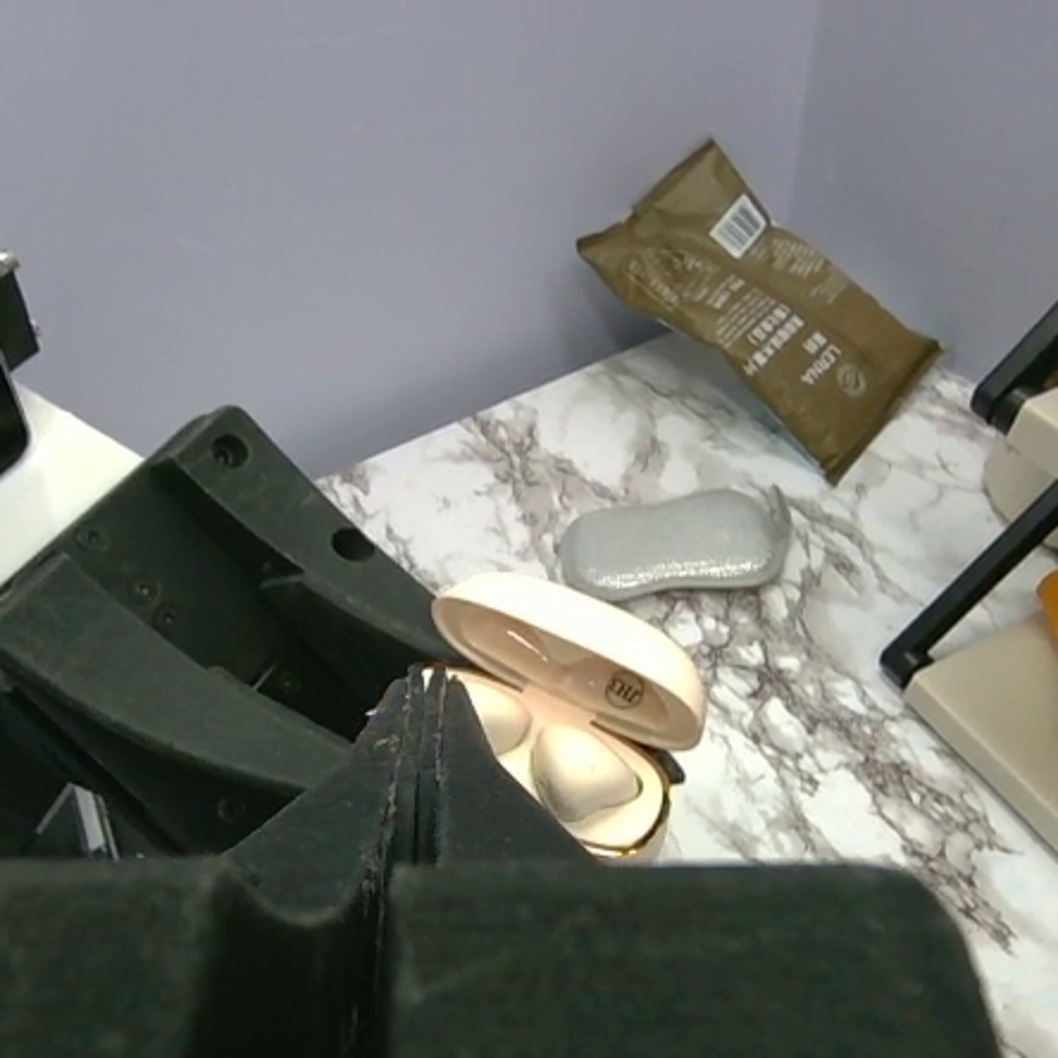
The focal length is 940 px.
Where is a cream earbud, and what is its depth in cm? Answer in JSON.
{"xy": [582, 775], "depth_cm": 15.5}
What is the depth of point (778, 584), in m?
0.65
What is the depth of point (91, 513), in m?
0.19
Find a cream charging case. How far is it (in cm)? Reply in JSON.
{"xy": [582, 689], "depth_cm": 17.0}
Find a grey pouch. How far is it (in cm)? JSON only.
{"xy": [718, 537], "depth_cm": 66.3}
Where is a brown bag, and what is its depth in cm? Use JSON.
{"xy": [696, 256], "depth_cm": 76.1}
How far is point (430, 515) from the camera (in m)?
0.74
